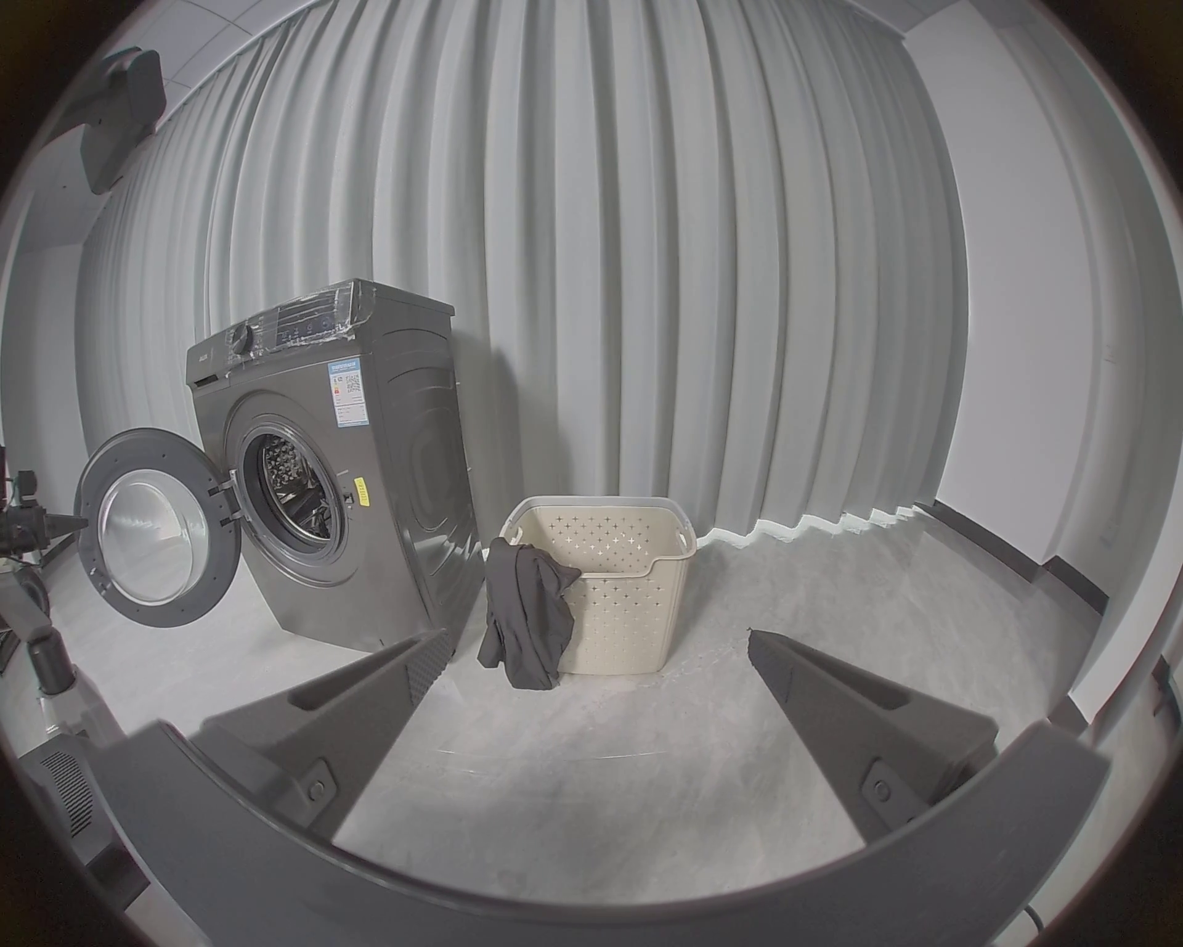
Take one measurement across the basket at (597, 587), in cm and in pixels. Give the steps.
Physical size ≈ 43.0 cm
Opposite edges: (596, 675), (599, 497)
Apparent size = √((599 - 596)² + (675 - 497)²) = 178 px
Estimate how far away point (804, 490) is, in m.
1.159
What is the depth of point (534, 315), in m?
0.923
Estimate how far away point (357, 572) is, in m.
0.582
